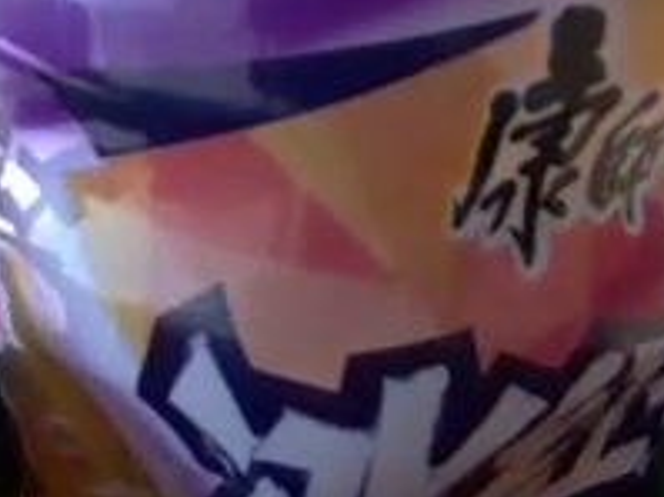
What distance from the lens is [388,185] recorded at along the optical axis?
6.5 cm

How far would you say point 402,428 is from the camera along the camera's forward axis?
0.239 ft

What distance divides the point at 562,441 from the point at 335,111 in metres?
0.03

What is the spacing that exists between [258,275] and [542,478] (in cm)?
2.7

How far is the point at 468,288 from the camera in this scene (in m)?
0.07

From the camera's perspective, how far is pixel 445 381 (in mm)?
72

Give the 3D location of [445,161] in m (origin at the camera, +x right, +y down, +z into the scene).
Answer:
(0.006, -0.005, 0.064)

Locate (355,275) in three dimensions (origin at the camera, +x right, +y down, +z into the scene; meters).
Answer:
(0.001, 0.002, 0.067)

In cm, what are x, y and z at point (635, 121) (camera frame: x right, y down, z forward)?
(1.8, -0.8, 6.8)

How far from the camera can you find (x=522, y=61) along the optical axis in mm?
63

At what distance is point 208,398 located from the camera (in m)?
0.07

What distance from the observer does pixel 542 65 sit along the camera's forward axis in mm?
63

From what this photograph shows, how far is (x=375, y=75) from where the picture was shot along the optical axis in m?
0.06

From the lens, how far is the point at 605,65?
6.5cm
